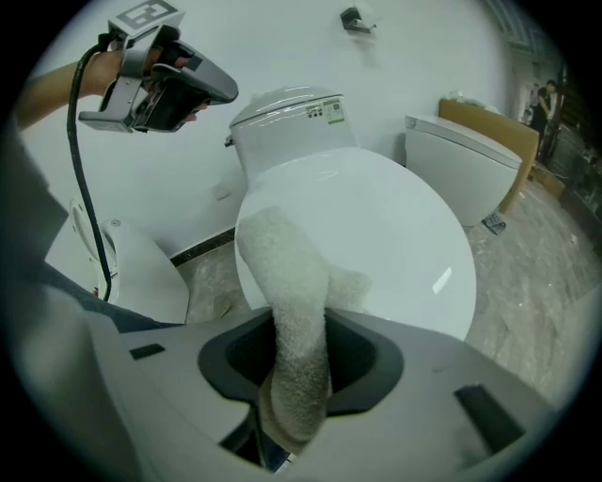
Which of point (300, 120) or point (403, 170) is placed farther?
point (300, 120)

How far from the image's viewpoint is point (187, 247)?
32.96 inches

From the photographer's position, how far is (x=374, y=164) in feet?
0.863

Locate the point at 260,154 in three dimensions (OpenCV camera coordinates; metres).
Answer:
(-0.128, -0.250, 0.391)

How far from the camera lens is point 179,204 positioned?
0.666 m

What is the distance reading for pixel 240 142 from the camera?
35.7 cm

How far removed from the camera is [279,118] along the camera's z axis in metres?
0.346

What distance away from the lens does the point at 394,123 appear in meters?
0.701

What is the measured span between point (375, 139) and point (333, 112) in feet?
2.046

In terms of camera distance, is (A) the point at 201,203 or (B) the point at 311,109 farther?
(A) the point at 201,203

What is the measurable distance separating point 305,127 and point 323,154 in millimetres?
141

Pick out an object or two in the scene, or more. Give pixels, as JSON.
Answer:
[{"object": "toilet lid", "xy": [396, 235]}, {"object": "black cable", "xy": [81, 187]}]

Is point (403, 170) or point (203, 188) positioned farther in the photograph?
point (203, 188)

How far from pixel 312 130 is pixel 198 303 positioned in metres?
0.998

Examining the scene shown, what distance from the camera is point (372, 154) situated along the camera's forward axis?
0.952 feet

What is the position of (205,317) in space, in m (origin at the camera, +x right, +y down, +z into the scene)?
(-0.509, 0.432, 0.603)

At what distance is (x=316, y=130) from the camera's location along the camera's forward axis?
38.0 centimetres

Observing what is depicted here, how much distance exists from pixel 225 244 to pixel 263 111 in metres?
0.839
